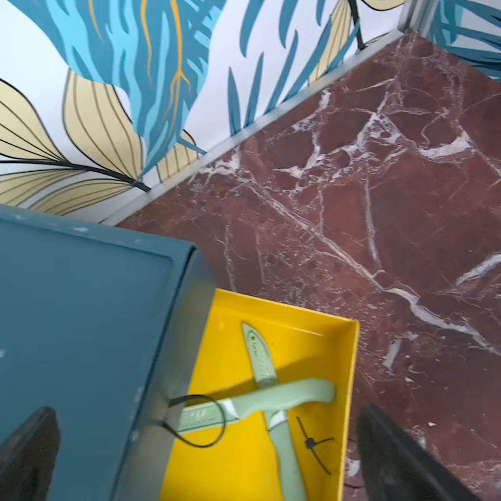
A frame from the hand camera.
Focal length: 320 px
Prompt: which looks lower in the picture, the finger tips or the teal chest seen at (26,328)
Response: the finger tips

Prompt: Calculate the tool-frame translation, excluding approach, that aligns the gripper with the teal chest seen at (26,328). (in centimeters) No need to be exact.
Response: left 11 / down 5

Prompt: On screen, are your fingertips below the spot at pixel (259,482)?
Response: no

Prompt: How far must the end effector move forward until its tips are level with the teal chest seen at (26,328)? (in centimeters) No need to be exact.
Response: 10

